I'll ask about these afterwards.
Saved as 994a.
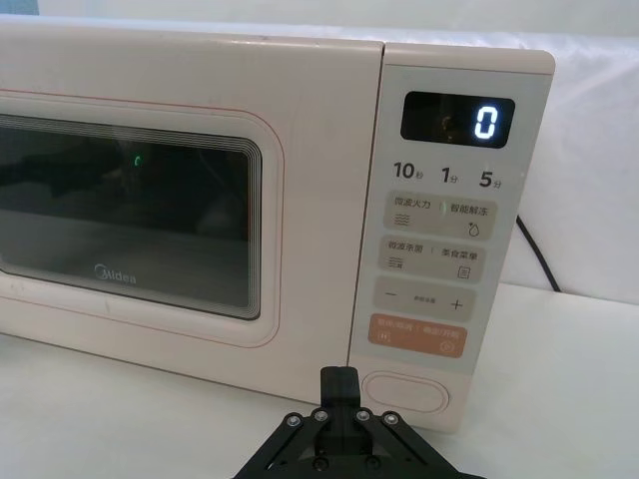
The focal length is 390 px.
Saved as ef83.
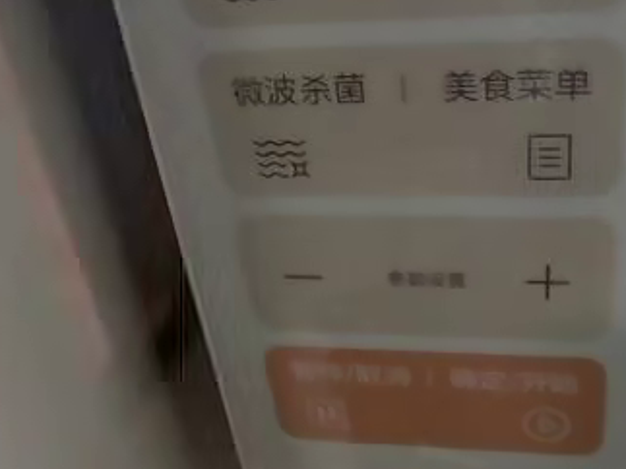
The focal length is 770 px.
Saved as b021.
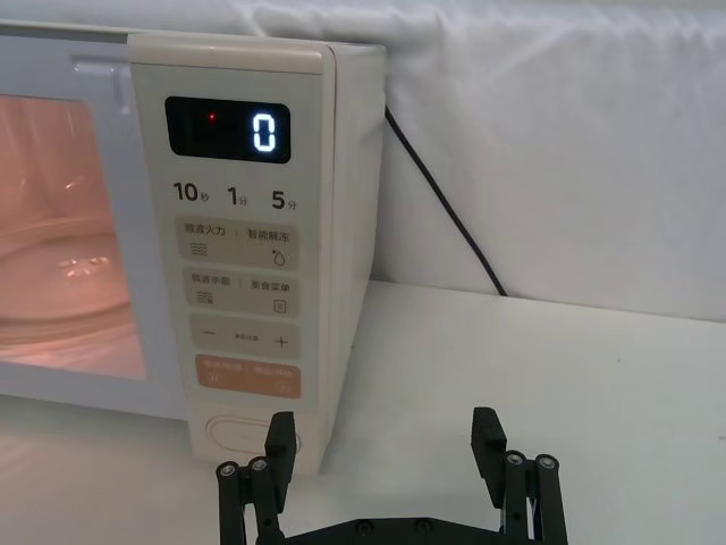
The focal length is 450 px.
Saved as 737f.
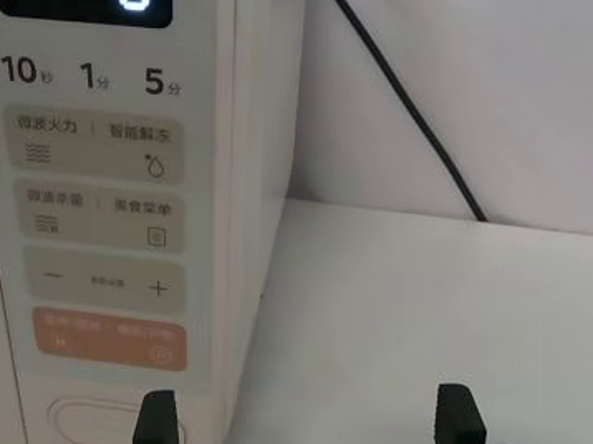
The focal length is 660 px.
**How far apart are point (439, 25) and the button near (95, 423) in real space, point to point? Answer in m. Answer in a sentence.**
My estimate is 0.342 m.

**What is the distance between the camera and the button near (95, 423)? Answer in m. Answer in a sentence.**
The camera is 0.267 m from the button near (95, 423).

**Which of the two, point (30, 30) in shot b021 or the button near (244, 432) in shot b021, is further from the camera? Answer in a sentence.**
The button near (244, 432) in shot b021 is the more distant one.

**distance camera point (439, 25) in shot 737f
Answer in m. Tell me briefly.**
Estimated at 0.455 m.

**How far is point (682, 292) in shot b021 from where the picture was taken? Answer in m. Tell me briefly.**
Estimated at 0.486 m.

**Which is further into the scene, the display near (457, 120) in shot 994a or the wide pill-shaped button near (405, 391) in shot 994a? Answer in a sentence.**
My answer is the wide pill-shaped button.

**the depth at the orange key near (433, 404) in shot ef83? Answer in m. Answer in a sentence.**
That's 0.133 m.

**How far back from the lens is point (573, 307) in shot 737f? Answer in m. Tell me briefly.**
About 0.442 m.

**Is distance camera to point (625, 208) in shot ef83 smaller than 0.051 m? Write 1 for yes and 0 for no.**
0

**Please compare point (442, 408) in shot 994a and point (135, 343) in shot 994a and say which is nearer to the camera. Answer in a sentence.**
Point (442, 408) in shot 994a is in front.

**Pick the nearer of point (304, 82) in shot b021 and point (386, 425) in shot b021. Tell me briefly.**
Point (304, 82) in shot b021.

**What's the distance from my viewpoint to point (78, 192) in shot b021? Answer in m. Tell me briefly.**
Roughly 0.542 m from the viewpoint.

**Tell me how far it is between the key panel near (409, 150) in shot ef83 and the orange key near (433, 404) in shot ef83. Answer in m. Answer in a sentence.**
The distance is about 0.049 m.

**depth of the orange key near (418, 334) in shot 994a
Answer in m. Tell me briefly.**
Estimated at 0.245 m.

